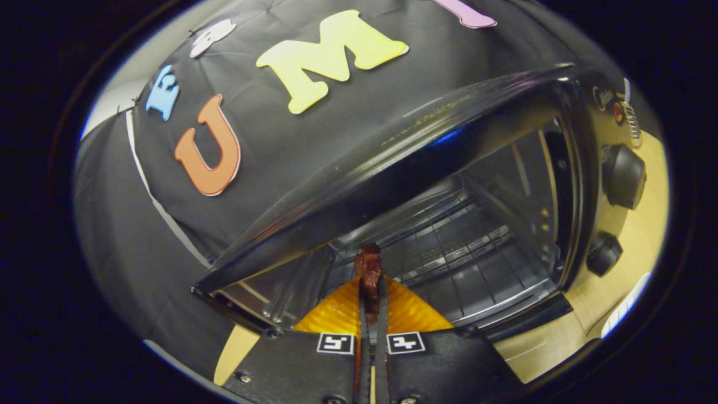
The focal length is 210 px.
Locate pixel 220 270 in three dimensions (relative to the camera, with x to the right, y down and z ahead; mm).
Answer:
(-88, 49, 96)

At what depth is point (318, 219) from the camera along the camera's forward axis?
0.066 m

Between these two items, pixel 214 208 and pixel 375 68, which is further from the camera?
pixel 214 208

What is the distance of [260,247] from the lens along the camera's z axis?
78 millimetres

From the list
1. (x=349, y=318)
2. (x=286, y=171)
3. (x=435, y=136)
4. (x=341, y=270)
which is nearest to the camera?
(x=435, y=136)

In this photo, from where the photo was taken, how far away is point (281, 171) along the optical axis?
49.5 centimetres

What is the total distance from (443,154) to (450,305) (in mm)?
165

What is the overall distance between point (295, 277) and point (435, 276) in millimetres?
164

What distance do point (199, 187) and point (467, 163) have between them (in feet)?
2.330

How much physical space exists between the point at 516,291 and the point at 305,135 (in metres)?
0.514

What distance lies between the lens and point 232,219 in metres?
0.534

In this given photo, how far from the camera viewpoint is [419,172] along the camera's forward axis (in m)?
0.054

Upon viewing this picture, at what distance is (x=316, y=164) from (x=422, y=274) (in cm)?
38.0

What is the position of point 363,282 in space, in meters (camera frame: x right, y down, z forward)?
(0.003, 0.063, 0.128)

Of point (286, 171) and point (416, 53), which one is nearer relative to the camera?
point (416, 53)

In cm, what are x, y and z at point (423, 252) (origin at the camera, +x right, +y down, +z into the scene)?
(8.1, 7.2, 23.6)

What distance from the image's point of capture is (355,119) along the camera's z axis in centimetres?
42.8

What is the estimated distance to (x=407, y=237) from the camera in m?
0.283

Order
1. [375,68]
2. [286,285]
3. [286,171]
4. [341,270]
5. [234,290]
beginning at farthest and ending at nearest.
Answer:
[286,171], [375,68], [341,270], [286,285], [234,290]

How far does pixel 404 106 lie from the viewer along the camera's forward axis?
39.6 centimetres

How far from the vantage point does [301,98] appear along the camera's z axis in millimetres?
423

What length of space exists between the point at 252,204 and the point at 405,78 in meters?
0.551

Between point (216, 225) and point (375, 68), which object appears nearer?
point (375, 68)
